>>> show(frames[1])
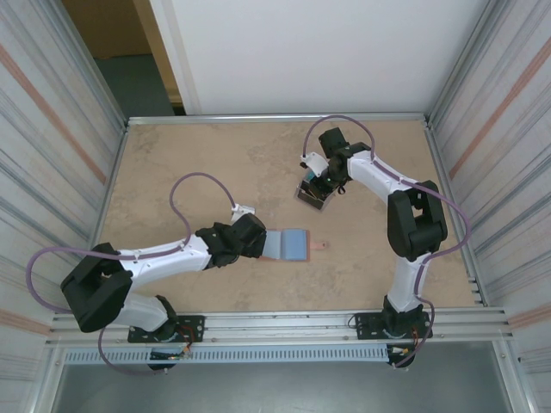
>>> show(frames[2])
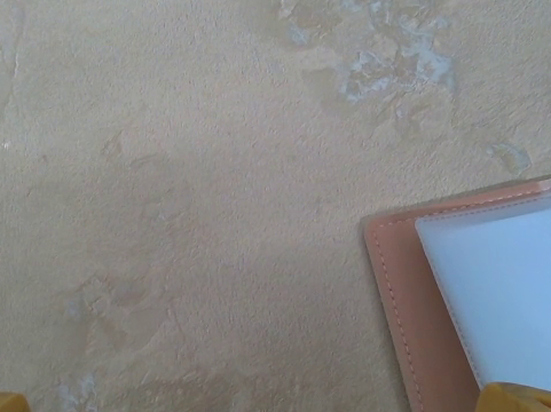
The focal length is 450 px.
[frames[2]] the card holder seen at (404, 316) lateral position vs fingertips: Right 5.2cm
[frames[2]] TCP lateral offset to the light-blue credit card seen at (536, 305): Right 8.9cm
